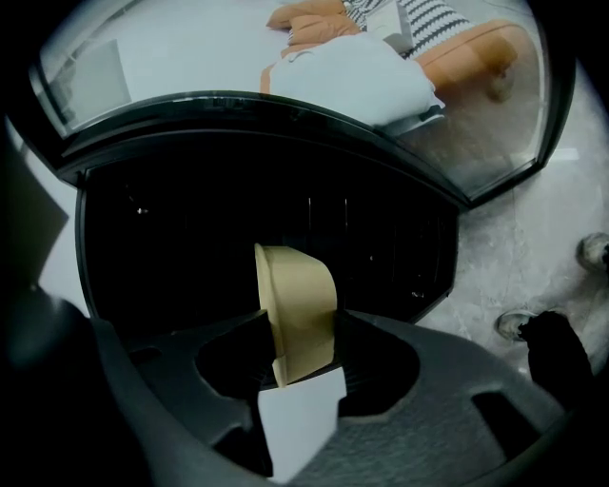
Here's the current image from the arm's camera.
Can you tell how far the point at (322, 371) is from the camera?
Around 20.8 cm

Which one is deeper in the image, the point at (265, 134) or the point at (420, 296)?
The point at (420, 296)

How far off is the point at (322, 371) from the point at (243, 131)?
Around 35.9 cm

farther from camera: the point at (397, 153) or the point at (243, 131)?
The point at (397, 153)

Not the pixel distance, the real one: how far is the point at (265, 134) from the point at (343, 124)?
Around 8.4 cm

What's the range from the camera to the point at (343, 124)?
Around 12.8 cm

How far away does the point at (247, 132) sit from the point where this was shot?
Around 10.4 cm

